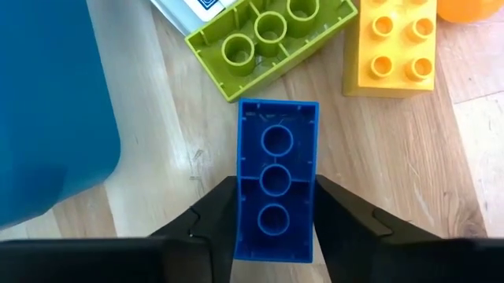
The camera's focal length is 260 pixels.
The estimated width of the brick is 2.9 cm.
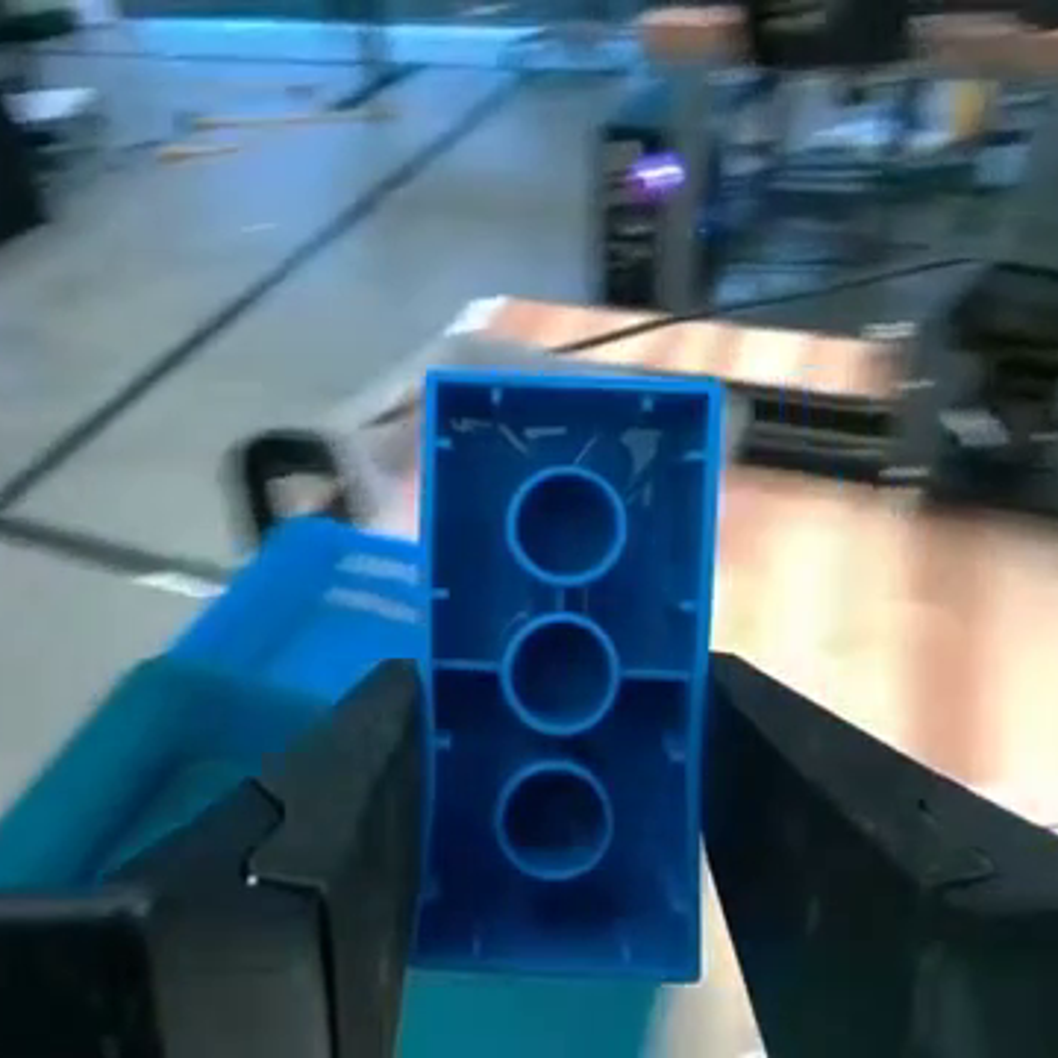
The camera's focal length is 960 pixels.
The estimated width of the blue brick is 2.9 cm.
